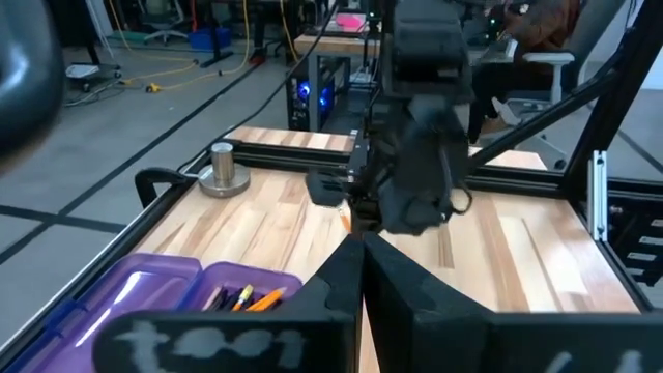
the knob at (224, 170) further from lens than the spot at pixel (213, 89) no
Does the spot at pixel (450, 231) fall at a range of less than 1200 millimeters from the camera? yes
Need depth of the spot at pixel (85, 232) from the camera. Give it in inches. Looks like 68.8 inches.
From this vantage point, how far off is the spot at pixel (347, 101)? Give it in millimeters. It's about 2987 millimeters away.
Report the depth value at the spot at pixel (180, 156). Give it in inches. Depth: 93.6 inches.
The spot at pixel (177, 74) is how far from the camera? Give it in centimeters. 388.3 centimeters from the camera.
